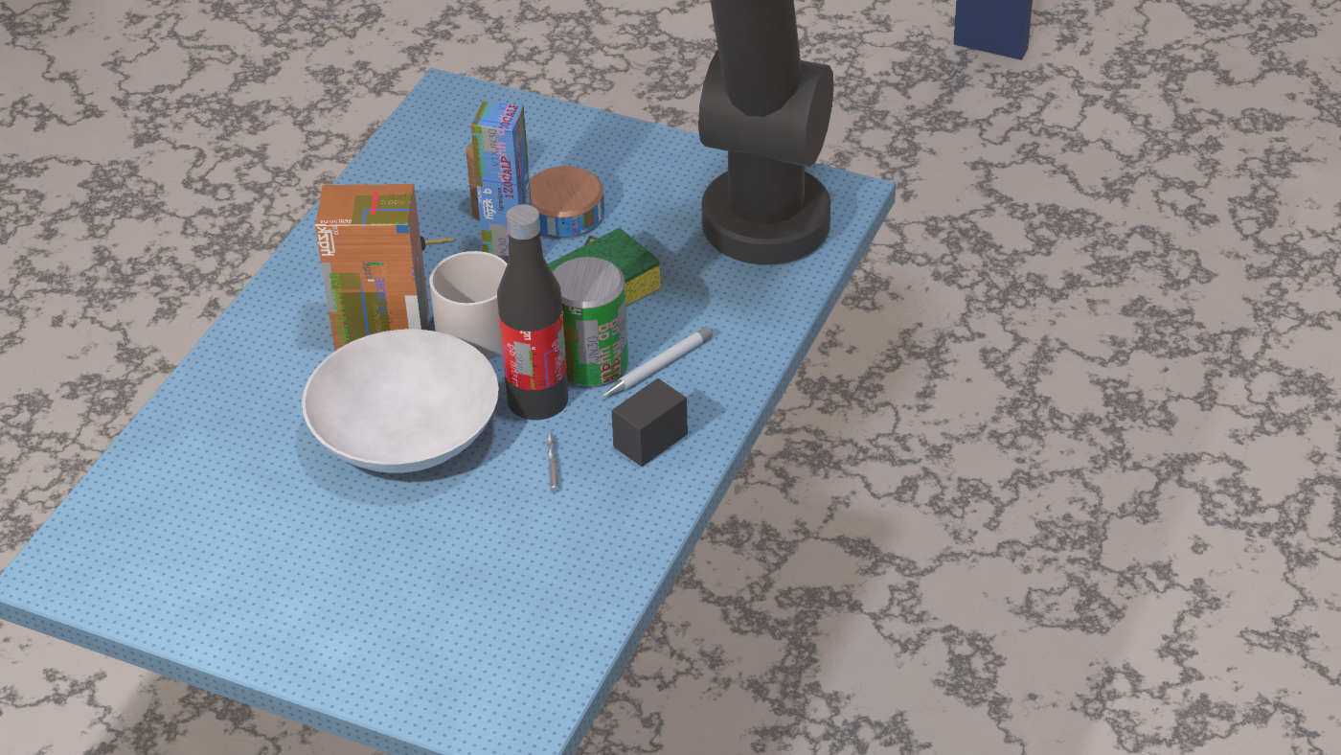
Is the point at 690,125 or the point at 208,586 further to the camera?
the point at 690,125

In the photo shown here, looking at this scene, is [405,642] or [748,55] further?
[748,55]

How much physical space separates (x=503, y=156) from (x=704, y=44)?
1.55 metres

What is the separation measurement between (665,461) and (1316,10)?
2.04 meters

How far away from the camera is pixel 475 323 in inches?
93.90

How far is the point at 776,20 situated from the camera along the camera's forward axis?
2293 mm

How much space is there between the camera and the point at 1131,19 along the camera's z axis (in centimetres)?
392.4

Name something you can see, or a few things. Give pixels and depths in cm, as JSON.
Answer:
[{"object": "box", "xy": [499, 171], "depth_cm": 241.3}, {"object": "bowl", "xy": [400, 400], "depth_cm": 237.5}]

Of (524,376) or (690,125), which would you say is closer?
(524,376)

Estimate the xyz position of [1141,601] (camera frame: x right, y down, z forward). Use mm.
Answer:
(582, 277, 3019)

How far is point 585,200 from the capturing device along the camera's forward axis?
2545mm

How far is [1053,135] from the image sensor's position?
12.162ft

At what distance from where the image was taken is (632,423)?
227.8 centimetres

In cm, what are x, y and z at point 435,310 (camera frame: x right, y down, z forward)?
(-23.1, -6.6, 240.2)

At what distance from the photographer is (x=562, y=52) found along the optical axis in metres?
3.89

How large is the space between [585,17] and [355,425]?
174.0 cm

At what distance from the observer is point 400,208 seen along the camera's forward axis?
2.34 meters

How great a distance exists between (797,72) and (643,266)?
252 millimetres
